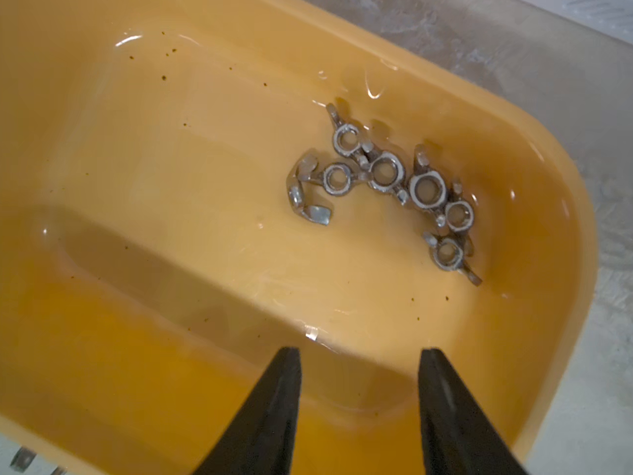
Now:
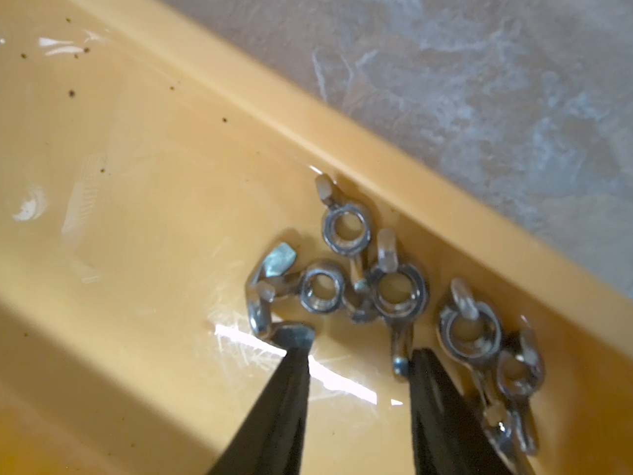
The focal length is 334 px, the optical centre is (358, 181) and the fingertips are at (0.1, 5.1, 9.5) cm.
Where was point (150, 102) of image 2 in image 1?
[215, 78]
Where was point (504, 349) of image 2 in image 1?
[448, 202]
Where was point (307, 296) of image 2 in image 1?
[328, 185]
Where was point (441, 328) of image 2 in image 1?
[412, 190]
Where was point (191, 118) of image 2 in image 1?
[242, 86]
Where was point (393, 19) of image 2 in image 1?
[363, 17]
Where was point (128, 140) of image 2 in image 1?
[201, 103]
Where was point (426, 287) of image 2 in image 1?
[401, 168]
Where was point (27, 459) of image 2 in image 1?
[134, 331]
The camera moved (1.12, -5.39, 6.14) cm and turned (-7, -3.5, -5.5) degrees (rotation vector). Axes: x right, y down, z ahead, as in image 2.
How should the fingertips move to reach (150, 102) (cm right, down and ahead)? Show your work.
In image 1: (215, 78)
Lens distortion: small
Without the rotation = (215, 78) rotated by (7, 3.5, 5.5) degrees = (245, 22)
Shift in x = 245 - 150 = 95 px
Pixels from centre = 245 - 358 = -113 px
Depth = (focal length · move right - pixels from centre · move ahead) / shift = (334 · 1.12 - (-113) · 6.14) / 95 = (374.08 - (-693.82)) / 95 = 1067.9 / 95 = 11.2 cm
Right of the camera ≈ -7.0 cm
Down from the camera ≈ -2.5 cm
From the fingertips = (right, down, depth) - fingertips = (-7.0, -2.5, 11.2) - (0.1, 5.1, 9.5) = (-7.1, -7.6, 1.7) cm
Would the fingertips close on that exact spot? no
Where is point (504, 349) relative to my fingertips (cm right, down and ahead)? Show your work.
In image 1: (448, 202)
Lens distortion: small
Without the rotation = (448, 202) rotated by (7, 3.5, 5.5) degrees = (470, 171)
Shift in y = 171 - 349 = -178 px
Pixels from centre = 171 - 181 = -10 px
Depth = (focal length · move down - pixels from centre · move ahead) / shift = (334 · (-5.39) - (-10) · 6.14) / (-178) = (-1800.26 - (-61.4)) / (-178) = -1738.86 / (-178) = 9.8 cm
Right of the camera ≈ 4.3 cm
Down from the camera ≈ 4.6 cm
From the fingertips = (right, down, depth) - fingertips = (4.3, 4.6, 9.8) - (0.1, 5.1, 9.5) = (4.2, -0.5, 0.3) cm
Would the fingertips close on that exact spot? maybe
